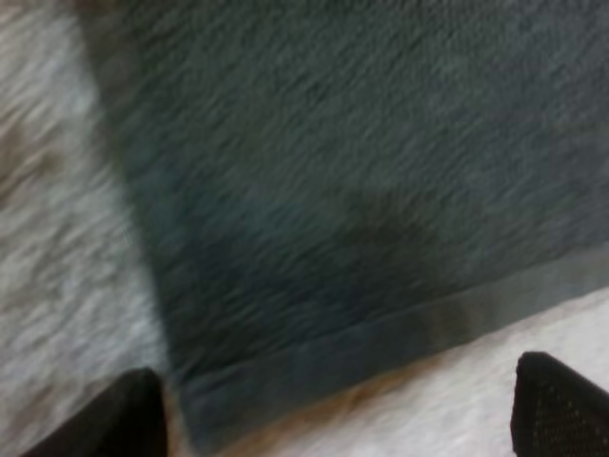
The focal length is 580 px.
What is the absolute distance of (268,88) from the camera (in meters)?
0.102

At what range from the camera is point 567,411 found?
0.079 m

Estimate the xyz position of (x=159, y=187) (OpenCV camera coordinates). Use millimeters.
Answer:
(-27, -9, 102)

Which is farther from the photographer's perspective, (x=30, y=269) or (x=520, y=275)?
(x=520, y=275)

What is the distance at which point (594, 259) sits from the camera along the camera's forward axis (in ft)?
0.469

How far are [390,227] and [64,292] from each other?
0.207 ft

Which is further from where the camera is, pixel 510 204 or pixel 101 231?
pixel 510 204

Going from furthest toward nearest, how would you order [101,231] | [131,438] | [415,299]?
1. [415,299]
2. [101,231]
3. [131,438]

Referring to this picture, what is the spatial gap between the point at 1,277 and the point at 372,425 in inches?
3.33

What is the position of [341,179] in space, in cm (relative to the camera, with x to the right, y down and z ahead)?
(0.5, -1.2, 11.3)

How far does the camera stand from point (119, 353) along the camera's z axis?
0.109m

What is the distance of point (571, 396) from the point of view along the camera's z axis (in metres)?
0.079

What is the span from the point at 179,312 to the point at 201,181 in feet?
0.084

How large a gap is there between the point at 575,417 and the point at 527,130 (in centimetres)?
6.7

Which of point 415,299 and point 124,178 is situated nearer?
point 124,178

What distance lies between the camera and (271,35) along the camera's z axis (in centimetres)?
10.0

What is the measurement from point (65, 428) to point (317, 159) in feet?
0.204

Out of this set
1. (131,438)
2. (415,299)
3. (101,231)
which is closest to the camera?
(131,438)

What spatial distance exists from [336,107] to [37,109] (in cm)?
5.0

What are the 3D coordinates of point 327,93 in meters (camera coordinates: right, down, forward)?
(0.002, -0.027, 0.106)

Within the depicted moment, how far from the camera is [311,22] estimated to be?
0.101 metres

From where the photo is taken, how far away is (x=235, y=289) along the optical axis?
0.112 metres

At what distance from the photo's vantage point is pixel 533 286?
0.456 feet
